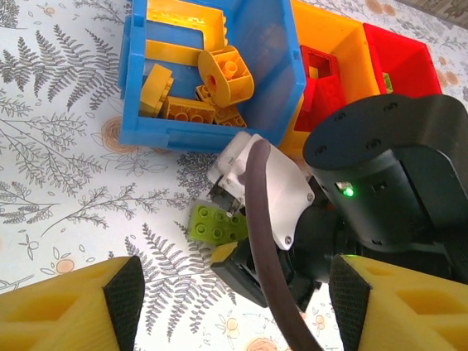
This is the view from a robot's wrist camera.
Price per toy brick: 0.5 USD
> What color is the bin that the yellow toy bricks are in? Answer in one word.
Blue
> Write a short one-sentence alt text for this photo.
A robot arm works over a patterned surface beside colorful bins holding toy building bricks.
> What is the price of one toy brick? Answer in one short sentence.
One toy brick costs 0.5 USD.
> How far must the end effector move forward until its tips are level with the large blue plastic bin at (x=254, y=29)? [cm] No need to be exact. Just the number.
33
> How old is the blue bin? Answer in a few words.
Can't tell from the photo.
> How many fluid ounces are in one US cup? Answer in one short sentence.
There are 8 US fluid ounces in one US cup.
